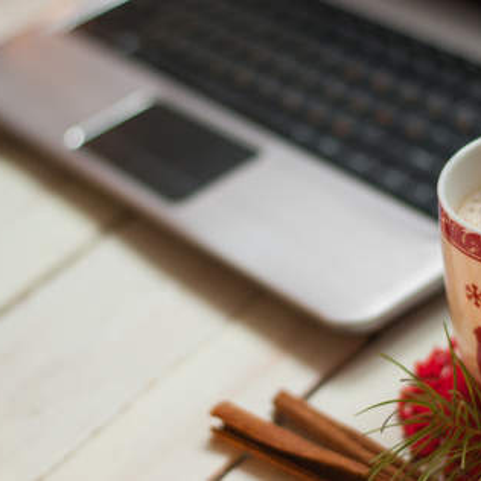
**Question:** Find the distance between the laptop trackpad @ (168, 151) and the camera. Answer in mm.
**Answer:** The laptop trackpad @ (168, 151) sits 619 millimeters from the camera.

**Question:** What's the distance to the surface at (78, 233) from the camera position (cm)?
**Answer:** In camera coordinates, the surface at (78, 233) has a depth of 61.4 centimeters.

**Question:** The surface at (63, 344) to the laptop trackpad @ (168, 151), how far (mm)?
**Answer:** In the real scene, the surface at (63, 344) and the laptop trackpad @ (168, 151) are separated by 136 millimeters, point to point.

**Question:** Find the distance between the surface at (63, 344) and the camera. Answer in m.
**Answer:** The surface at (63, 344) lies at roughly 0.545 meters from the camera.

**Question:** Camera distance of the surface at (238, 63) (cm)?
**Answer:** From where the picture was taken, the surface at (238, 63) is about 68.1 centimeters away.

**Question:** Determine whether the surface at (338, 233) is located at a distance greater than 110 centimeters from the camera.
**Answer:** No

